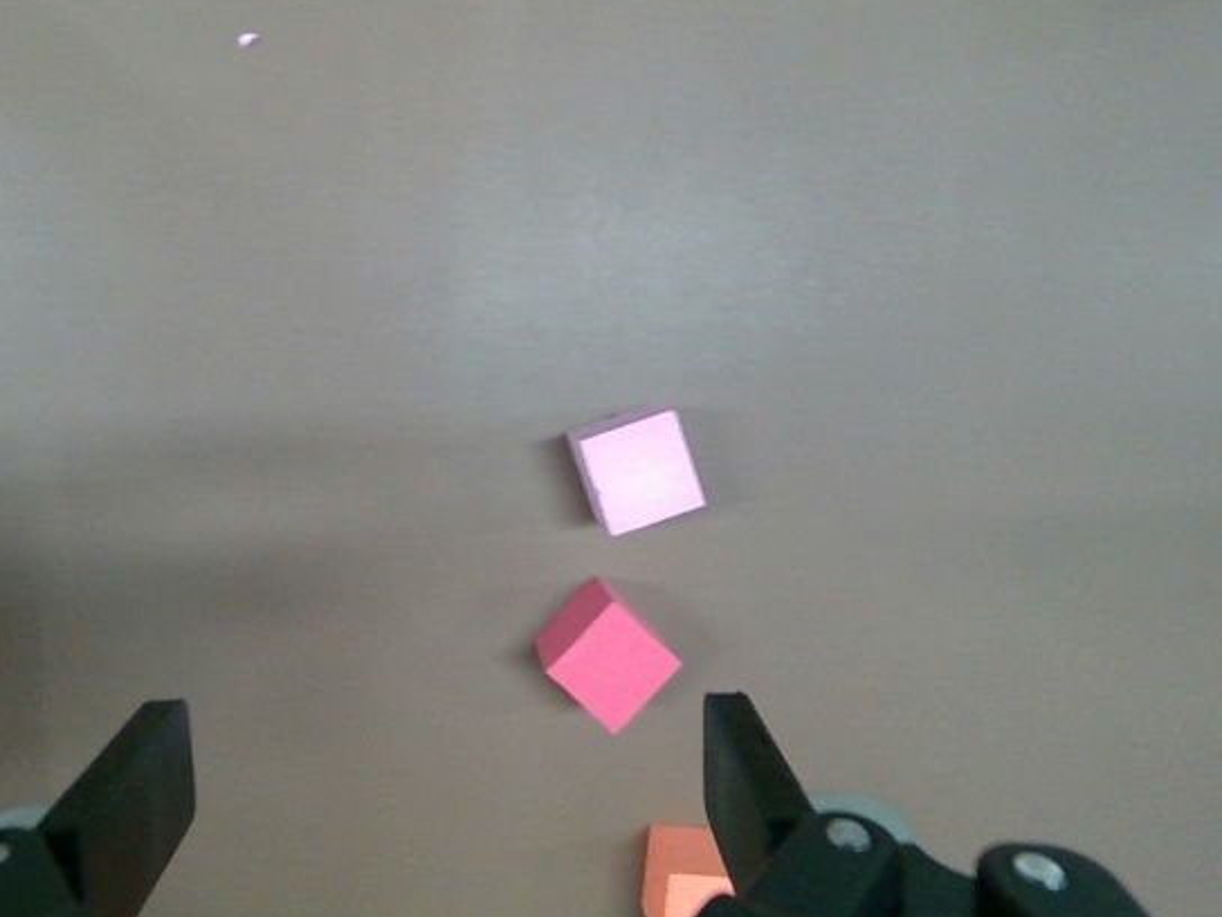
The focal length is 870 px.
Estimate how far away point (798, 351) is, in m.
0.575
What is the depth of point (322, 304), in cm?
55.4
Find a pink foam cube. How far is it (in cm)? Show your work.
Position in the image: (600, 650)
Opposite edges: (559, 611), (648, 700)
Size in the image = sqrt((648 - 559)^2 + (700 - 611)^2) = 126 px
Real size: about 7.7 cm
Depth = focal length * real size / size in the image = 870 * 7.7 / 126 = 53.2 cm
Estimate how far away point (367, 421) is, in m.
0.561
